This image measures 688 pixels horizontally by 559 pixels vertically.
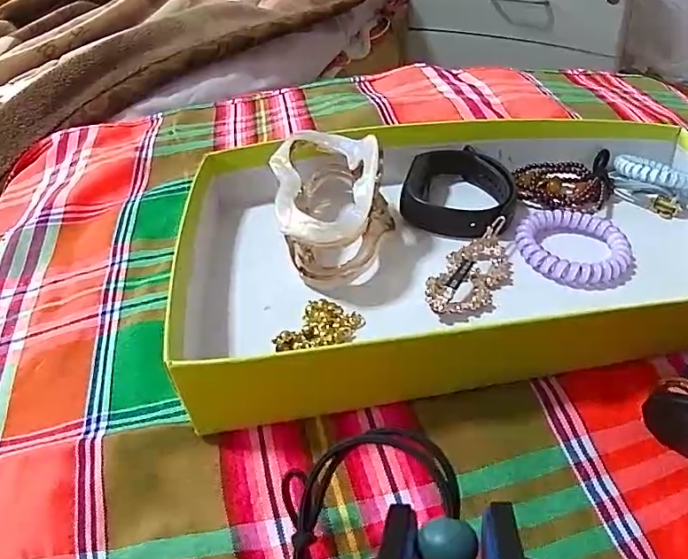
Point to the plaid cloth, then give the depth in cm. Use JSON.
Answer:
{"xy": [39, 479], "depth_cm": 16.1}

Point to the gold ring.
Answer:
[682,388]

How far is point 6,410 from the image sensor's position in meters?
0.190

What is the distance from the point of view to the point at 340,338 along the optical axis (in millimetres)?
197

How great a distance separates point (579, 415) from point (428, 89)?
284mm

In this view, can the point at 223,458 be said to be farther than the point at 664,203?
No

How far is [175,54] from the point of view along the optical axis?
56.5cm

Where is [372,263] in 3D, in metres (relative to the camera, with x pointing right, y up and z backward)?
(0.012, 0.007, -0.234)

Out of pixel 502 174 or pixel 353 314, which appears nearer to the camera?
pixel 353 314

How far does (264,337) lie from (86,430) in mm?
77

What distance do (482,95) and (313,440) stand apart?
30.2cm

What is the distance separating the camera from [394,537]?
0.094 m

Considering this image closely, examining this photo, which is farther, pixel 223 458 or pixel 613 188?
pixel 613 188

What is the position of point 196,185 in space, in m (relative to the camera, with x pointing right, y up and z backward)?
(-0.069, 0.045, -0.246)

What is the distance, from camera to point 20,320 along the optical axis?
0.234 meters

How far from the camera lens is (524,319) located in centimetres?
15.8

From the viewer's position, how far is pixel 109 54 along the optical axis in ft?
1.766

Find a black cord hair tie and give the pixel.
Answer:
(367, 470)

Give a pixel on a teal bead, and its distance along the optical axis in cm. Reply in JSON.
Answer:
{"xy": [449, 543], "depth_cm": 9.5}

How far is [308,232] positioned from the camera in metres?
0.201

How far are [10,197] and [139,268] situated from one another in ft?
0.602
